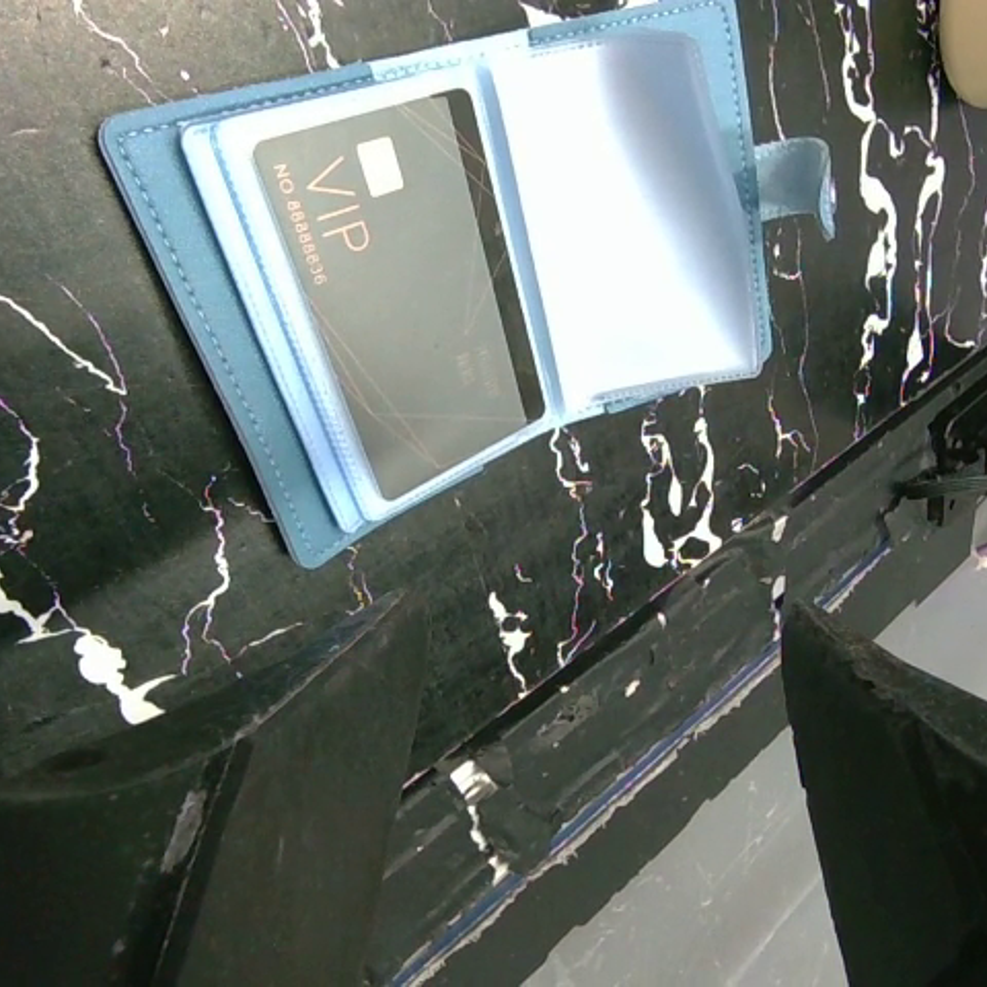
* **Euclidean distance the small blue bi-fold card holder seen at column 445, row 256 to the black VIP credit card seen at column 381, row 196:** 2 centimeters
